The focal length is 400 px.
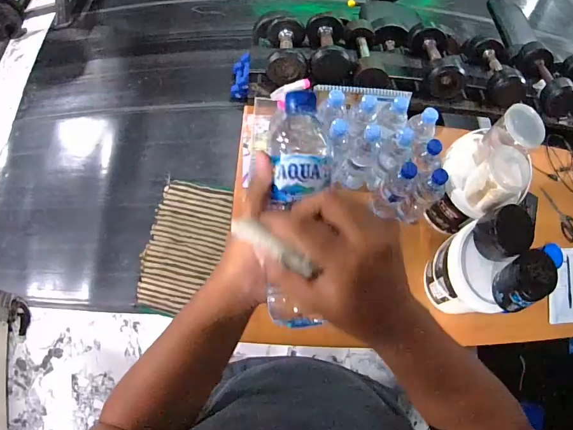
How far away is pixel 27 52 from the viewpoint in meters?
2.186

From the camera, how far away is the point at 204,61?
7.201 ft

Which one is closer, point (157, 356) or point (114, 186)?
point (157, 356)

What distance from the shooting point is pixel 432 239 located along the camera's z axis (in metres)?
0.944

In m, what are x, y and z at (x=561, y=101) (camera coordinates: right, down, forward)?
(0.900, -0.376, 1.023)

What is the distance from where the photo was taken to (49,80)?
6.941 ft

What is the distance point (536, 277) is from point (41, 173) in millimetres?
2229

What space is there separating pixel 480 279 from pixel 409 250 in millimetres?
274

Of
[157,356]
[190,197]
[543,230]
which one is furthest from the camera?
[190,197]

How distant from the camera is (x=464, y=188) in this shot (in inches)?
29.67

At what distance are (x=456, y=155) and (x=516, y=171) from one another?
14.6 centimetres

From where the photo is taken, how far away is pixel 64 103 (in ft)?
6.632

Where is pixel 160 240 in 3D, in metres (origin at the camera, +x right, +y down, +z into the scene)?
(-0.580, 0.118, 1.749)

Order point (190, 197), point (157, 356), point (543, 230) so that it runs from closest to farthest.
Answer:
1. point (157, 356)
2. point (543, 230)
3. point (190, 197)

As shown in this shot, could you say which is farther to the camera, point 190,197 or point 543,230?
point 190,197

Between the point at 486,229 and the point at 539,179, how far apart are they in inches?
20.12

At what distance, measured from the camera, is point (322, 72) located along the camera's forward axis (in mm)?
956

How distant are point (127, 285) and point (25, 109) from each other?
1369 millimetres

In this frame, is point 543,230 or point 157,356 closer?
point 157,356

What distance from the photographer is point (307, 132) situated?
1.194 ft

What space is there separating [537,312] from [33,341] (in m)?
2.025

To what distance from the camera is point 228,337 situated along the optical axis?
0.391 meters

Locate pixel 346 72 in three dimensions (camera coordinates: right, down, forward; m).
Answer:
(0.153, -0.364, 0.950)
